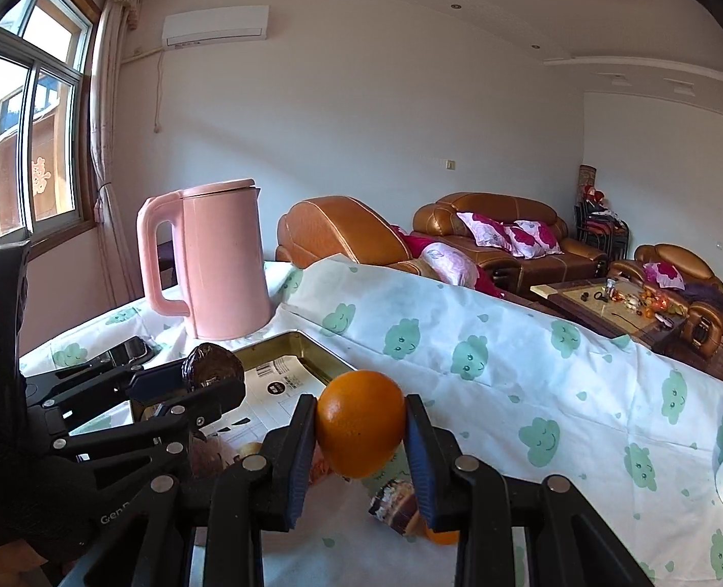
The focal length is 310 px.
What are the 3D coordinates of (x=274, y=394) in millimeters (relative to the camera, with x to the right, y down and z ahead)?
(-91, 105, 305)

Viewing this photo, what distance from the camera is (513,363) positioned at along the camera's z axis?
337mm

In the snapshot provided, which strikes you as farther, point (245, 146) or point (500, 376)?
point (245, 146)

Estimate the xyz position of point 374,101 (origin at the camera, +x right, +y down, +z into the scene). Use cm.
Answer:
(11.8, -164.5, 230.9)

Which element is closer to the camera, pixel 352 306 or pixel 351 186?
pixel 352 306

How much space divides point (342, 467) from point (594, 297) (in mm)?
1961

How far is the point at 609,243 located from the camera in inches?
112.84

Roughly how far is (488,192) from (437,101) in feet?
3.550

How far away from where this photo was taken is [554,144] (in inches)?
124.22

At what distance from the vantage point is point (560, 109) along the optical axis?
3021 mm

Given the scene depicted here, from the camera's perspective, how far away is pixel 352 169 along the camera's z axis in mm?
2449

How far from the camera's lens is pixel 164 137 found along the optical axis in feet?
5.803

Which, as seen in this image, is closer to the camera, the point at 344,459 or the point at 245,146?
the point at 344,459

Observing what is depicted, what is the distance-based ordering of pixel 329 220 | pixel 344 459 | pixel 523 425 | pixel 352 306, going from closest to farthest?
pixel 344 459 < pixel 523 425 < pixel 352 306 < pixel 329 220

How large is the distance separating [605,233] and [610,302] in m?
2.241

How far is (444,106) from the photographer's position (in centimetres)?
253.2

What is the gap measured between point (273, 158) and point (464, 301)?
2221 mm

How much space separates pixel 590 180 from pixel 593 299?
319.2 centimetres

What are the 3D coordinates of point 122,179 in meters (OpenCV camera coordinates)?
(-1.753, -0.900, 1.710)

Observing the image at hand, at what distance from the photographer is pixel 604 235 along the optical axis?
2916mm

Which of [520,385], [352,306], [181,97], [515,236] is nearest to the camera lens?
[520,385]

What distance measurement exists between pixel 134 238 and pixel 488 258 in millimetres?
2570

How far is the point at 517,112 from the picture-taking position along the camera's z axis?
282.2cm
